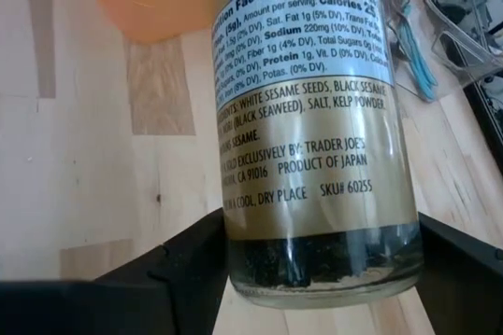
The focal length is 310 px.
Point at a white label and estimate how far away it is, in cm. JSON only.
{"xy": [293, 38], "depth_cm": 7.8}
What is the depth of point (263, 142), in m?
0.077
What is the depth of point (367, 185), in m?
0.074
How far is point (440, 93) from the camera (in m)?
0.444
